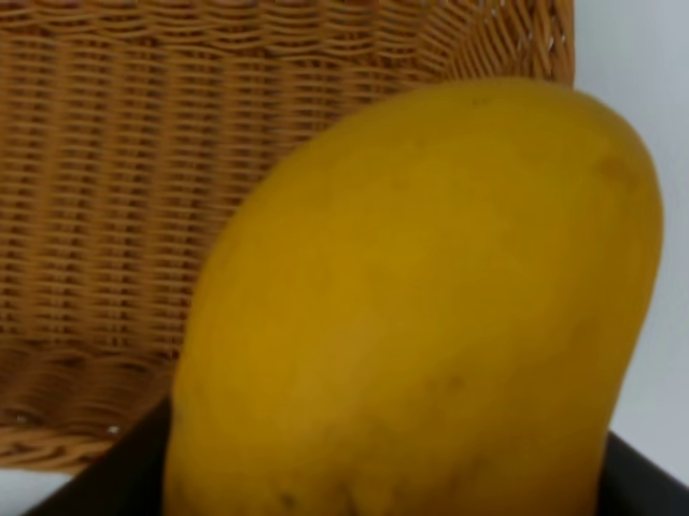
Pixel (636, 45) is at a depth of 288mm.
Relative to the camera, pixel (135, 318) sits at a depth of 270mm.
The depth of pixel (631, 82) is 287mm.
